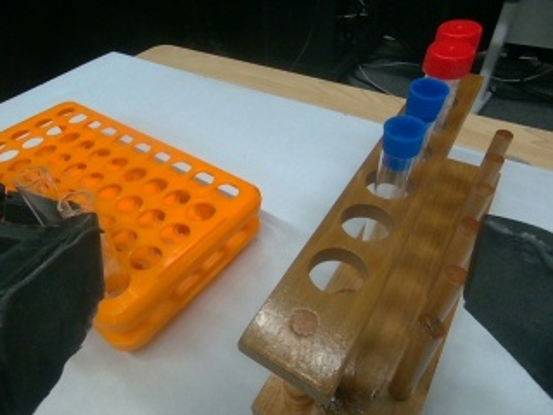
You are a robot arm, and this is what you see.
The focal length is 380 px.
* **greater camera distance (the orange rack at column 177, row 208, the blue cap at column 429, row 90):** the orange rack
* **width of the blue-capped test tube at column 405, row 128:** 0.013 metres
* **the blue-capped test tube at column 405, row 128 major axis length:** 0.037 metres
